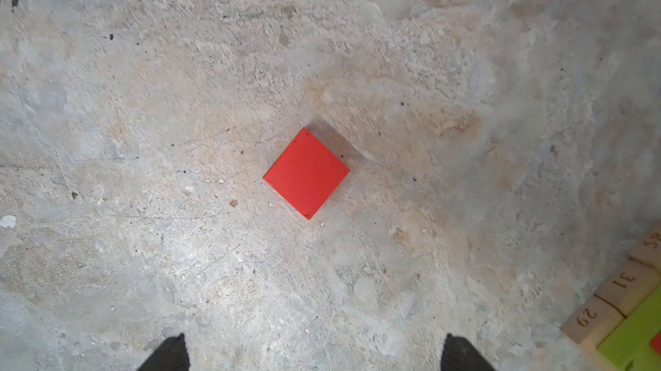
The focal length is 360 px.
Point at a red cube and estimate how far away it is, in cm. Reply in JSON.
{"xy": [307, 172], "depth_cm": 16.9}
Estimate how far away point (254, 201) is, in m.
0.185
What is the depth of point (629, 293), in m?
0.174
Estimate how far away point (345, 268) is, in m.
0.188
